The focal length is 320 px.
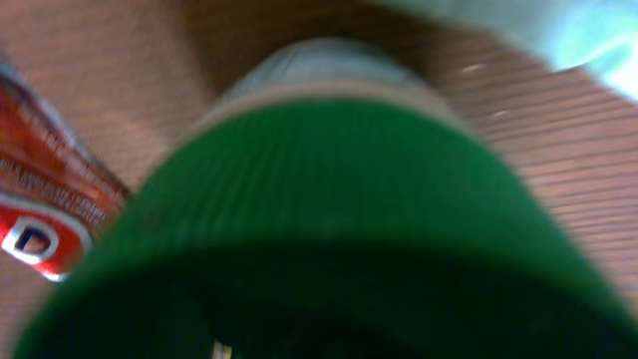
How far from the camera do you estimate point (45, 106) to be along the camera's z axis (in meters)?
0.106

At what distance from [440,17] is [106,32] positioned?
95 mm

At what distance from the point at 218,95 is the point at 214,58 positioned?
0.011 metres

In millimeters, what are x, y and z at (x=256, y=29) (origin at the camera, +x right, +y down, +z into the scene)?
(-17, -42, 91)

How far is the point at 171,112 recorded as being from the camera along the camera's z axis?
10.5 cm

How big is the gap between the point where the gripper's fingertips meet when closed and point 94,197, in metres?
0.085

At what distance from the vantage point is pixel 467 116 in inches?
3.96

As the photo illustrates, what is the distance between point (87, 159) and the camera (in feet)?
0.376

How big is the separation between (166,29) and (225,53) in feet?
0.058

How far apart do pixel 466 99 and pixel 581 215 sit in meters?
0.066

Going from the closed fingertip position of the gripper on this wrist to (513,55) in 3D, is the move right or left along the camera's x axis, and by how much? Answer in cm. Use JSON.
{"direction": "right", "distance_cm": 5.6}

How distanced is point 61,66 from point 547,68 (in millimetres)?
146

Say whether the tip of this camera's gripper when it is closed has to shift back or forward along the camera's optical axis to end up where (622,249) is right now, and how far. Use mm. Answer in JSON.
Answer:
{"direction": "forward", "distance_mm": 28}

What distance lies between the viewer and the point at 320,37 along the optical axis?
92 mm

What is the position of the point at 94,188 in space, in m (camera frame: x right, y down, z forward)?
(-0.079, 0.004, 0.114)

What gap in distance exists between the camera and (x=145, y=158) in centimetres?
11.4

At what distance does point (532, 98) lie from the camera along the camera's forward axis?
97 mm

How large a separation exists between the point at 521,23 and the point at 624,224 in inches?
4.01

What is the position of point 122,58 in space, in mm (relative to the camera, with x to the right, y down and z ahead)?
(-59, -36, 97)

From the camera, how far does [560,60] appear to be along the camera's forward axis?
0.071 meters

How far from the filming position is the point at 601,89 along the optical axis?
9.4 cm

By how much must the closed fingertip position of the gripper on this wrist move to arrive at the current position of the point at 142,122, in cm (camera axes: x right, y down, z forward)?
(-5.8, -5.4, 1.3)
